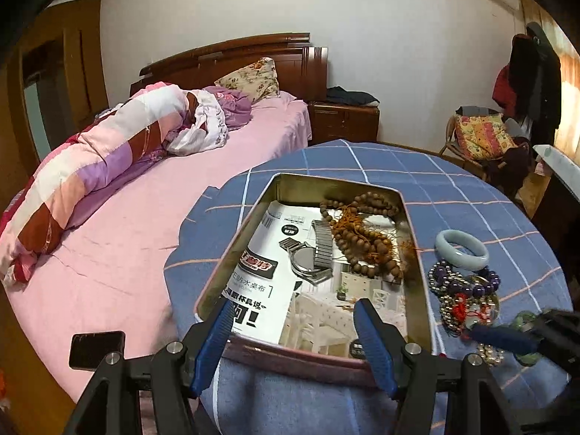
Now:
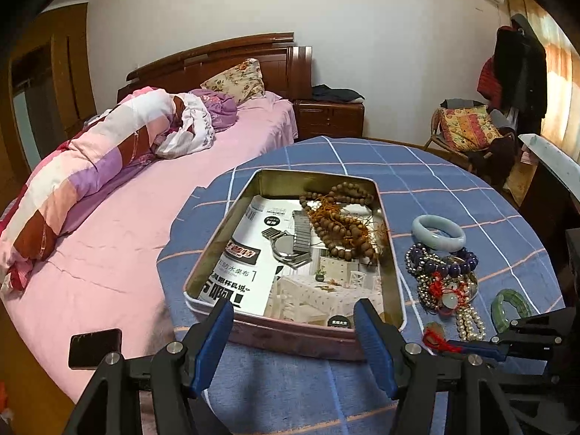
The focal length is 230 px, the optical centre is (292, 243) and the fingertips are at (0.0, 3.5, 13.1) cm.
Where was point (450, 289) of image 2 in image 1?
[474, 312]
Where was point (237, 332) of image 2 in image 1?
[253, 356]
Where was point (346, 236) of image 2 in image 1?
[371, 252]
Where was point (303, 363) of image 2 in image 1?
[321, 390]
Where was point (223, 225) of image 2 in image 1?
[240, 233]
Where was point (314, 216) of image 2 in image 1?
[336, 227]
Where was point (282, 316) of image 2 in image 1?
[301, 338]
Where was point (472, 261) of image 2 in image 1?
[495, 281]
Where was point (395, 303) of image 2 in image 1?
[421, 328]
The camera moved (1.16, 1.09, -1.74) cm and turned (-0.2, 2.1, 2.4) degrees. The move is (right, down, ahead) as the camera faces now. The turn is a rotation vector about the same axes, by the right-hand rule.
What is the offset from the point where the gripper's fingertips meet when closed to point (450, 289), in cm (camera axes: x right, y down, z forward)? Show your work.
In image 1: (474, 312)
Lens distortion: too large to triangulate
Depth ≈ 17.1 cm
Right of the camera ≈ 14.5 cm
Down from the camera ≈ 4.3 cm
Offset = (right, down, depth) − fingertips = (14.5, 4.3, 17.1) − (0.0, 3.5, 13.1) = (14.5, 0.8, 4.0) cm
If I closed now, would that point be between the fingertips? no
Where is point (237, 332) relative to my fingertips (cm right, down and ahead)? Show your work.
In image 1: (253, 356)
Lens distortion: too large to triangulate
Depth ≈ 14.4 cm
Right of the camera ≈ -3.7 cm
Down from the camera ≈ 6.0 cm
Offset = (right, down, depth) − fingertips = (-3.7, 6.0, 14.4) − (0.0, 3.5, 13.1) = (-3.7, 2.5, 1.3) cm
If I closed now, would that point be between the fingertips? no
